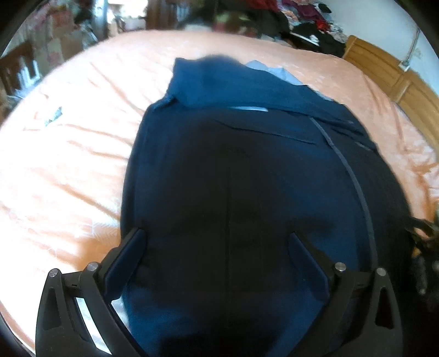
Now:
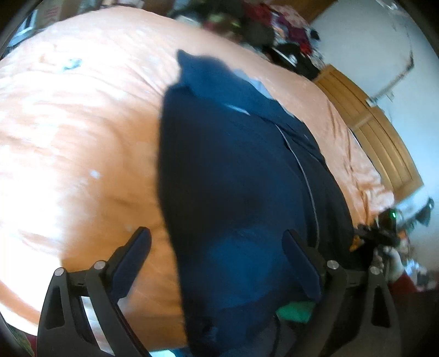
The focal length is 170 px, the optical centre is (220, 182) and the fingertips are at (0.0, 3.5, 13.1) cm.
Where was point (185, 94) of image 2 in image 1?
[171, 109]
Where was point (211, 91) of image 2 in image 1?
[213, 95]
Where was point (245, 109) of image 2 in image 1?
[263, 106]
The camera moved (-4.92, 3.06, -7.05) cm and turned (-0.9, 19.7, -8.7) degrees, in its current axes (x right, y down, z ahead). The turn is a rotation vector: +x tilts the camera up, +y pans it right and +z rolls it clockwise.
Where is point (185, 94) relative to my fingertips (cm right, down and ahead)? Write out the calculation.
Match in image 1: (171, 109)
Lens distortion: large, but it has little effect on this depth
Corrected for the turn = (171, 109) rotated by (0.9, -19.7, 8.7) degrees = (112, 80)
Disparity in x = 112 - 185 = -73 px
Pixels from centre = 112 - 220 = -108 px
Depth = (focal length * move right - pixels from centre * move ahead) / disparity = (170 * (-4.92) - (-108) * (-7.05)) / (-73) = (-836.4 - 761.4) / (-73) = -1597.8 / (-73) = 21.9 cm
Right of the camera ~ -5.0 cm
Down from the camera ~ -12.8 cm
From the fingertips = (right, down, depth) - fingertips = (-5.0, -12.8, 21.9) - (0.0, 3.5, 13.1) = (-5.0, -16.3, 8.8) cm
Is that point where the fingertips would close? no
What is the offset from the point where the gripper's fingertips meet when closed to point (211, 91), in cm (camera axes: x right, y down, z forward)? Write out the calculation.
Match in image 1: (213, 95)
Lens distortion: large, but it has little effect on this depth
Corrected for the turn = (213, 95) rotated by (0.9, -19.7, 8.7) degrees = (166, 81)
Disparity in x = 166 - 211 = -45 px
Pixels from centre = 166 - 220 = -54 px
Depth = (focal length * move right - pixels from centre * move ahead) / disparity = (170 * (-4.92) - (-54) * (-7.05)) / (-45) = (-836.4 - 380.7) / (-45) = -1217.1 / (-45) = 27.0 cm
Right of the camera ~ -1.5 cm
Down from the camera ~ -16.0 cm
From the fingertips = (right, down, depth) - fingertips = (-1.5, -16.0, 27.0) - (0.0, 3.5, 13.1) = (-1.5, -19.5, 13.9) cm
Is that point where the fingertips would close? no
